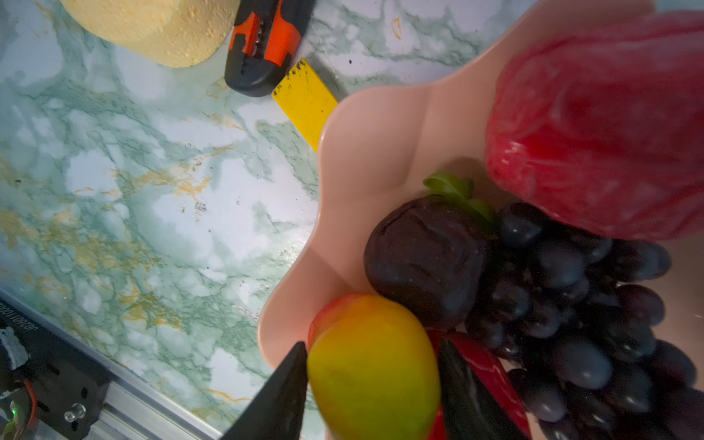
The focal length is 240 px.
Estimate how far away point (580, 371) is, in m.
0.10
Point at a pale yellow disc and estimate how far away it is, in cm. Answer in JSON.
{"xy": [160, 26], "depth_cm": 13.8}
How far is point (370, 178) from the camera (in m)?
0.12
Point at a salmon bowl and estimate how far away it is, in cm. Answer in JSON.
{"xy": [373, 145], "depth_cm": 10.9}
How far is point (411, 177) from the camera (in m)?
0.13
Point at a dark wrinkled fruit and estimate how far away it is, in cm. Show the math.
Position in the image: (422, 259)
Edges: (380, 223), (476, 291)
Apparent span = √((476 - 380)² + (291 - 223)²) = 118 px
Actual span ≈ 4.9 cm
Distance = focal length · actual span / apparent span = 240 · 4.9 / 118 = 10.0 cm
